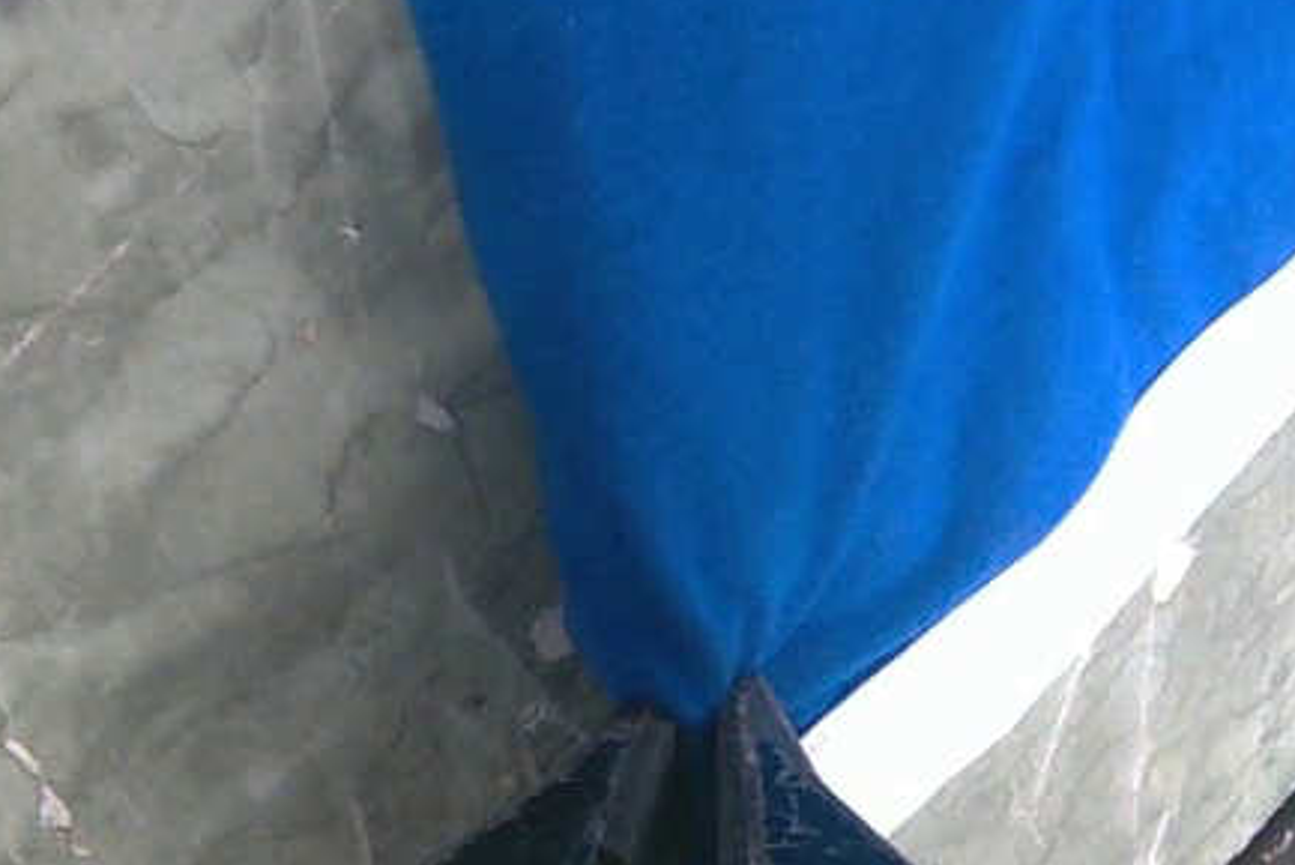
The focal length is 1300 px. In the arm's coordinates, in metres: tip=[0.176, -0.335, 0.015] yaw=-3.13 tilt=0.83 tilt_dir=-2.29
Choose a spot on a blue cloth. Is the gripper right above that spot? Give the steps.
Blue cloth: pixel (922, 91)
Spot straight below the gripper: (673, 680)
Offset right in the image ≈ 0.027 m
Offset up in the image ≈ 0.067 m
Image right, in the arm's axes = (cos(yaw), sin(yaw)) = (cos(-3.13), sin(-3.13)) = (-1.000, -0.012)
Image up, in the arm's axes = (-sin(yaw), cos(yaw)) = (0.012, -1.000)
Move = offset right * image right + offset up * image up = 0.027 * (-1.000, -0.012) + 0.067 * (0.012, -1.000) = (-0.026, -0.067) m
Target = tip + move = (0.176, -0.335) + (-0.026, -0.067) = (0.150, -0.402) m
Length of the move = sqrt((-0.026)^2 + (-0.067)^2) = 0.072 m
Lined up (within 0.02 m)? 0.072 >= 0.02, so no
